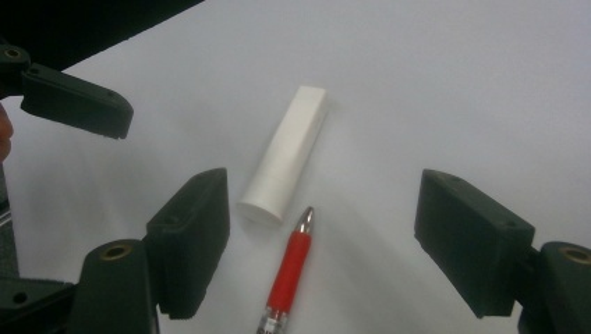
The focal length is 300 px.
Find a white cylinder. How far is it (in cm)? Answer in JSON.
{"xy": [264, 205], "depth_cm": 15.2}
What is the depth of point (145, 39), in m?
0.282
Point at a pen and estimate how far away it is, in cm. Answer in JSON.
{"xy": [273, 320], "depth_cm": 13.6}
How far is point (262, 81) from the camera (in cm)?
23.0
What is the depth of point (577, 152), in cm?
16.5
